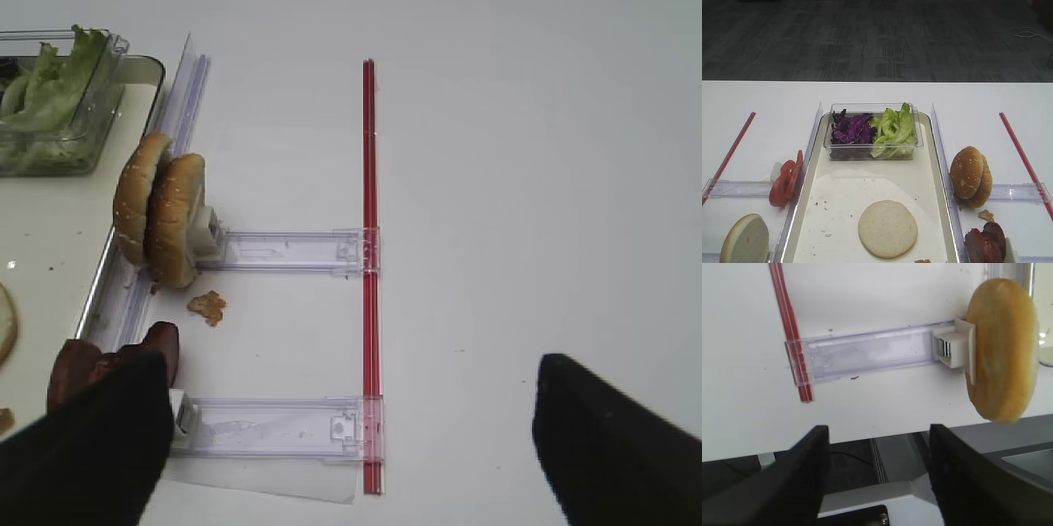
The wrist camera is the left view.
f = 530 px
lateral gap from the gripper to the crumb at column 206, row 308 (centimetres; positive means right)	-9.7
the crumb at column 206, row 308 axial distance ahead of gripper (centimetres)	21.9
